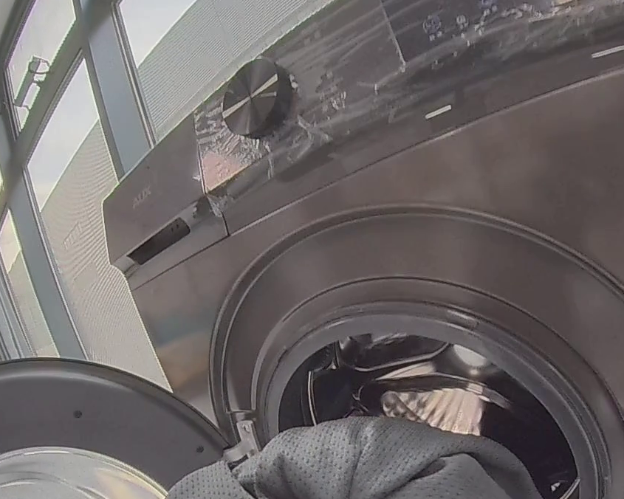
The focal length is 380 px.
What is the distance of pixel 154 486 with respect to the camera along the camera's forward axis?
1.081 ft

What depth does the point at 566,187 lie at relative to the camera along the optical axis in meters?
0.187

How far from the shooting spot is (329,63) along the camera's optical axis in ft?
0.817

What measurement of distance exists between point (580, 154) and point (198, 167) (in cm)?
28.7

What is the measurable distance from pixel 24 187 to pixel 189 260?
9.095 feet

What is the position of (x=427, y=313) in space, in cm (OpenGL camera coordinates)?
(7.9, -4.3, -25.2)

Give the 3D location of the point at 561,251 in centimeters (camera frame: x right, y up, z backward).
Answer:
(14.2, 0.3, -19.6)

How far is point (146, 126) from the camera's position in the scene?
144.5 cm

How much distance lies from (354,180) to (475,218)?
82 mm

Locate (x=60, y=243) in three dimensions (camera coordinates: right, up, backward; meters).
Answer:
(-1.540, 0.084, -2.139)

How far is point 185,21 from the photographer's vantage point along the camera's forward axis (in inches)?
50.96

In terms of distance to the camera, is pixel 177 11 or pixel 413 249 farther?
pixel 177 11

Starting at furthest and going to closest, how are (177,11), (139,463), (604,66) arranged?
(177,11) → (139,463) → (604,66)

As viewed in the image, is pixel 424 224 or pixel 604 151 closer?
pixel 604 151

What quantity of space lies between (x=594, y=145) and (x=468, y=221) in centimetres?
8.5

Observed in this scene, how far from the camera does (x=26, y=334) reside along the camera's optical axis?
2.884 m

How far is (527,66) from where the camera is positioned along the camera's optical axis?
184mm

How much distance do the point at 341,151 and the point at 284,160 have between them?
47 millimetres

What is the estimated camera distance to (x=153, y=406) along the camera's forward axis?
13.81 inches

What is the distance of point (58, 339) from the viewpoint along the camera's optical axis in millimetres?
2218

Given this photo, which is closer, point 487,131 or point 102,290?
point 487,131

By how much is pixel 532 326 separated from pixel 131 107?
1.585 metres

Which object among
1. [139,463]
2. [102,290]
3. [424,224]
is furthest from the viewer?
[102,290]
